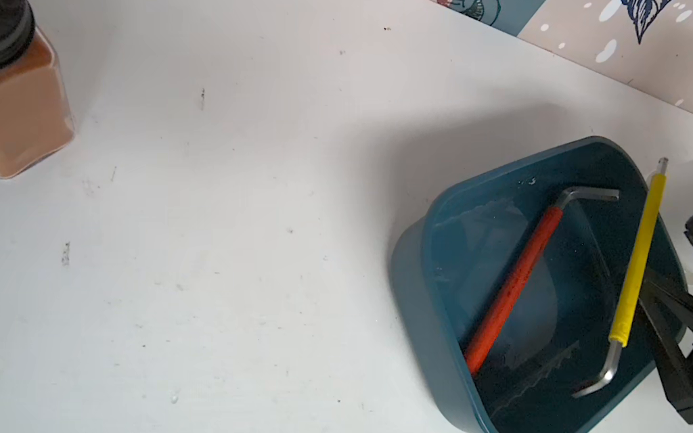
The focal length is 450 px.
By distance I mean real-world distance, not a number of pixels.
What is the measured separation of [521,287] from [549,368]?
0.07 metres

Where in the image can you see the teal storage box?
(409, 266)

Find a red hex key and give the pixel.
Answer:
[511, 289]

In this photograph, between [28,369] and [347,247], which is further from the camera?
[347,247]

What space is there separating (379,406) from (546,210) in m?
0.22

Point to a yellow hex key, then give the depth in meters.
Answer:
[637, 260], 0.278 meters

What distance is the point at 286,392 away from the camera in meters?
0.28

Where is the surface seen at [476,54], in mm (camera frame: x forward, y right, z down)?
(423, 124, -144)

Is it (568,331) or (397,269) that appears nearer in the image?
(397,269)

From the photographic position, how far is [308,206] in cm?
31.2

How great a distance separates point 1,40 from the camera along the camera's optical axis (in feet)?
0.54

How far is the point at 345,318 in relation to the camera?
30.2cm

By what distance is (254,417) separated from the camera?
0.27m

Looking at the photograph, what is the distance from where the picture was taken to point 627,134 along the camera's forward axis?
49.7cm

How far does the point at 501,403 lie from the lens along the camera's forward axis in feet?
1.08

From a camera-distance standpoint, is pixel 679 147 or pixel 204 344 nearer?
pixel 204 344

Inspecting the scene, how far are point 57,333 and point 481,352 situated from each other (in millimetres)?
256

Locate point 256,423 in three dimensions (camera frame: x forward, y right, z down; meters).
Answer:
(0.265, -0.050, 0.110)

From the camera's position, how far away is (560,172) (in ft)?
1.24

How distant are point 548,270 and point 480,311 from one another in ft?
0.28
